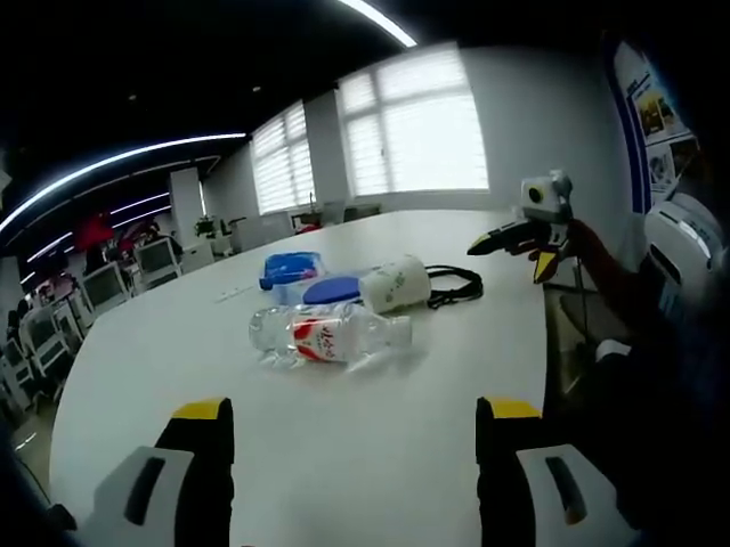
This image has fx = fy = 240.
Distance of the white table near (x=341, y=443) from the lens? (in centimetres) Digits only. 15.3
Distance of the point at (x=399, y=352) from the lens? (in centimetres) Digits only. 24.9
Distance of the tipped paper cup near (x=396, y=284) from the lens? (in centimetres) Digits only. 30.9
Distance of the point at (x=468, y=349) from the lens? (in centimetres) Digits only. 23.4
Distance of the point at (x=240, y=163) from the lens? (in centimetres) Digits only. 417.0
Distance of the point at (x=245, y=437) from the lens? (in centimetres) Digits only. 15.8
